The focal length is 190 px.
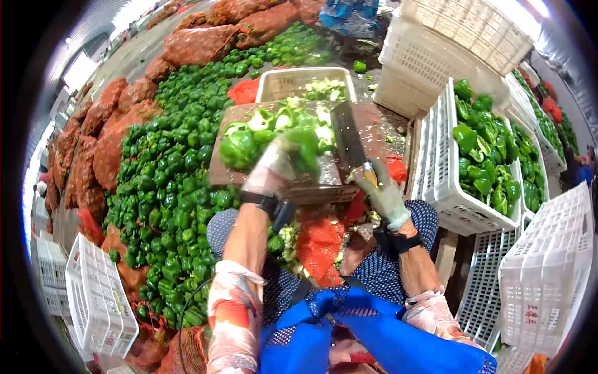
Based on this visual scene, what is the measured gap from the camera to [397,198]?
1.093 ft

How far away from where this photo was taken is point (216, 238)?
1.156 ft

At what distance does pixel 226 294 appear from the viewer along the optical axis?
233 mm

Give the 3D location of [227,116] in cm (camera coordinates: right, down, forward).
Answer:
(-31.0, -27.1, 58.5)

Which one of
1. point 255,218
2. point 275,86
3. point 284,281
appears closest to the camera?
point 255,218

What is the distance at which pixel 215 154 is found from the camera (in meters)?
0.501

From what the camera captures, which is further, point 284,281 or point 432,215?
point 284,281

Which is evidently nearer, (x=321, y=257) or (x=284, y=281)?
(x=284, y=281)

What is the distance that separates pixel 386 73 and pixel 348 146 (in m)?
0.660

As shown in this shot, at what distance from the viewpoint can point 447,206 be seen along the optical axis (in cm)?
46.8

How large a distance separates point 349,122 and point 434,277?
368 millimetres

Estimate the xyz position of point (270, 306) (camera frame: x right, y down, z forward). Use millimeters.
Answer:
(-101, 256, 369)

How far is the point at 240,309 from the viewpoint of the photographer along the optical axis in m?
0.223

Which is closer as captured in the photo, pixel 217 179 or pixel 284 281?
pixel 284 281

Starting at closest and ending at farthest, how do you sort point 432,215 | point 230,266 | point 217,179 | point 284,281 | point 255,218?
point 230,266, point 255,218, point 432,215, point 284,281, point 217,179

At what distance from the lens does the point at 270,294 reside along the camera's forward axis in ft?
1.263

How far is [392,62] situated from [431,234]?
766mm

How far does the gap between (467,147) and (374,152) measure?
28.7 cm

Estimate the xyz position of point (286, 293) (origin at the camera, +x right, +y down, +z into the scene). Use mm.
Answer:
(-72, 244, 418)

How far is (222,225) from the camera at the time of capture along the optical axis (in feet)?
1.175

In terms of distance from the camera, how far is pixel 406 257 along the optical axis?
0.325 meters

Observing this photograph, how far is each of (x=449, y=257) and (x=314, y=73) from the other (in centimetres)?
93.7

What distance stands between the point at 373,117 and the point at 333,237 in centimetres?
44.5
